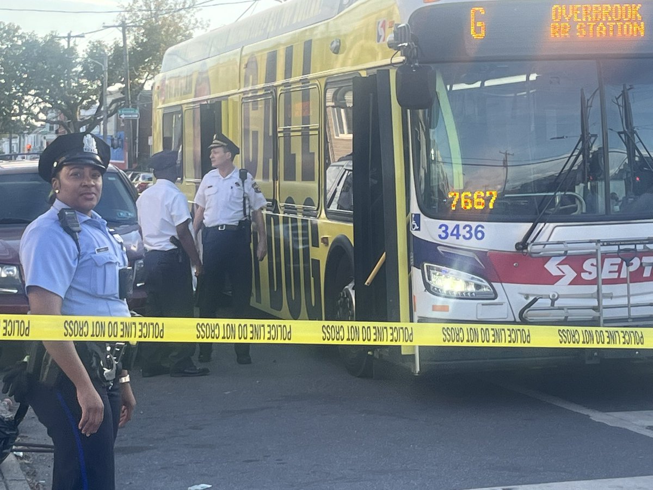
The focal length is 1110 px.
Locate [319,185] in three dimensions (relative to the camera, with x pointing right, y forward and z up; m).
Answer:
(-0.05, 8.78, 0.47)

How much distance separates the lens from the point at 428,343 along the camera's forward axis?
6.20 metres

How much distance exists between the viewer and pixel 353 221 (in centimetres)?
760

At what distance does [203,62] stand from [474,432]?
7.03 metres

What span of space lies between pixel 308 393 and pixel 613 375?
2.40m

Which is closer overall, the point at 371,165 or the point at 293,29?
the point at 371,165

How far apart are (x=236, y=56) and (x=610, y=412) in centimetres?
565

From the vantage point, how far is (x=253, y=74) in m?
10.5

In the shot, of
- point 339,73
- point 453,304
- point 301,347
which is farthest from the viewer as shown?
point 301,347

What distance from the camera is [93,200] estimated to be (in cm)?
394

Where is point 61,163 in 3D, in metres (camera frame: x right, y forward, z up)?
(-0.95, 4.00, 0.29)

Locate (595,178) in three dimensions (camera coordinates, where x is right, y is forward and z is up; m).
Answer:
(1.69, 7.01, 0.42)

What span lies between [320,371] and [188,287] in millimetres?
1263

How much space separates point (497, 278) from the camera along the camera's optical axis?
271 inches

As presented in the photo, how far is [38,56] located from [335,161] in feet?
148

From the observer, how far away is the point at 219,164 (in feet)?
31.1

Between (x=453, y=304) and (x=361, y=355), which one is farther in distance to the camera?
(x=361, y=355)

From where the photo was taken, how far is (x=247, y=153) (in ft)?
35.0

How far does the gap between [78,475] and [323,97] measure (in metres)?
5.30

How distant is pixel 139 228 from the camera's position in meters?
9.62

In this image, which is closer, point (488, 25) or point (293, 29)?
point (488, 25)

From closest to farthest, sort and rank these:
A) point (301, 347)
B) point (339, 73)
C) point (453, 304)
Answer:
point (453, 304) → point (339, 73) → point (301, 347)

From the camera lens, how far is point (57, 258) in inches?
147
